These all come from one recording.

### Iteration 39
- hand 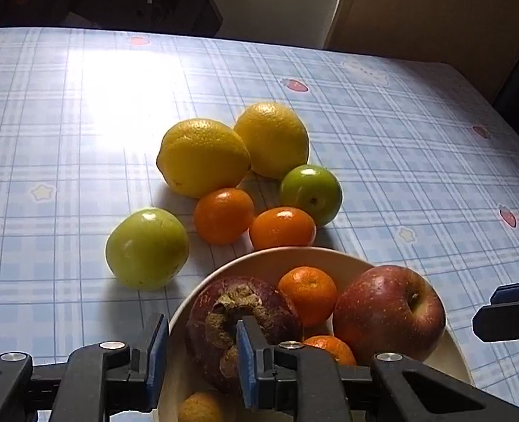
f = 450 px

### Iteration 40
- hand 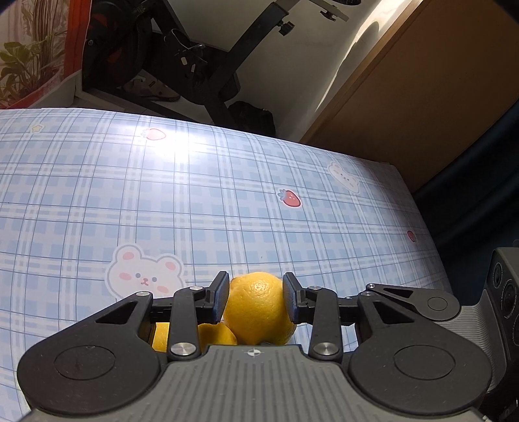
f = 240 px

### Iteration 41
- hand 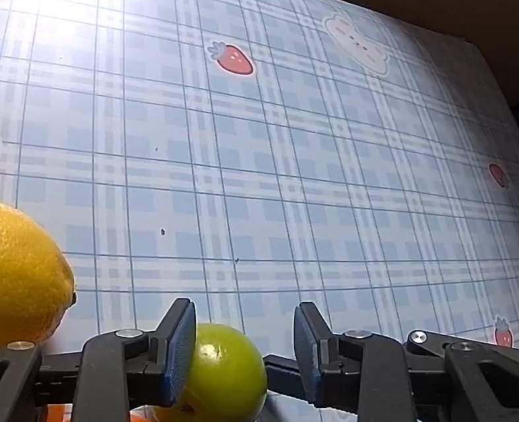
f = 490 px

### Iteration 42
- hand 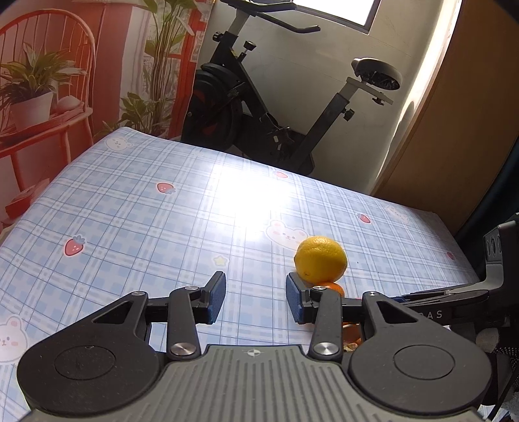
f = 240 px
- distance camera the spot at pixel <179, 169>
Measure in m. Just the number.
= 0.376
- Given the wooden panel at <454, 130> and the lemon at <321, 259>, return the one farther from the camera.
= wooden panel
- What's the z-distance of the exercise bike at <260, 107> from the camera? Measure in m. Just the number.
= 0.976
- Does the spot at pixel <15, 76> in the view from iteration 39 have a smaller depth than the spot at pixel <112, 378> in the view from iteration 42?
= no
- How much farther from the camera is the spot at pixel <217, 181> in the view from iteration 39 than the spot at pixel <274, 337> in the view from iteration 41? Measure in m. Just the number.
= 0.071
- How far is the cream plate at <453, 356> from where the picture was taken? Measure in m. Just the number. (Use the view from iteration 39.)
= 0.250
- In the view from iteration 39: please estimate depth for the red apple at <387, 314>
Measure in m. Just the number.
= 0.221
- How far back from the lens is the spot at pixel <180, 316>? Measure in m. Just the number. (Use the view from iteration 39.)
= 0.219
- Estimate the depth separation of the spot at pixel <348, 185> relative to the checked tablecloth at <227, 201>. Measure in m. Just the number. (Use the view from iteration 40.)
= 0.111
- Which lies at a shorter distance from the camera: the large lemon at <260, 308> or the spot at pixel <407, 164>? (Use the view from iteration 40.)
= large lemon at <260, 308>
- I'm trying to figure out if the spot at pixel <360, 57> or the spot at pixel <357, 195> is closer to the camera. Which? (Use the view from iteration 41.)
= spot at pixel <357, 195>
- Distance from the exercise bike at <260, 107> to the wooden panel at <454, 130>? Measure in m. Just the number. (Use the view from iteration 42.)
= 0.773
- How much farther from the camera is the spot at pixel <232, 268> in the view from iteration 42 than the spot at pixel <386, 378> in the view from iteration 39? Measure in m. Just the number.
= 0.178
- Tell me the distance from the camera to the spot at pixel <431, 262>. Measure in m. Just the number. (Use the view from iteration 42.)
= 0.376
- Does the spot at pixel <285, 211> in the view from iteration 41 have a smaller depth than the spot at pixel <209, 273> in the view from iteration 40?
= no
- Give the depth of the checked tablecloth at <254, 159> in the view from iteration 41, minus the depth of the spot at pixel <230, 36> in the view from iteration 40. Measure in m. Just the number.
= -0.551
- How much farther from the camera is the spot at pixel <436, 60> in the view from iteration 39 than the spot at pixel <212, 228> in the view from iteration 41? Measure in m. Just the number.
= 0.442
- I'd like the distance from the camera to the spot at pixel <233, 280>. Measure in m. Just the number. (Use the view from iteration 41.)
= 0.222
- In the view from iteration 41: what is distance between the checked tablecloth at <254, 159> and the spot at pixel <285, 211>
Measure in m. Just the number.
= 0.032
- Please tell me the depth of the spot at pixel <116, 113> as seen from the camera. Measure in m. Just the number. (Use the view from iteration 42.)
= 0.644
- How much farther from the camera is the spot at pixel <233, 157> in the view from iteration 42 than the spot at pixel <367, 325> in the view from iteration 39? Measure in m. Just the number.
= 0.229
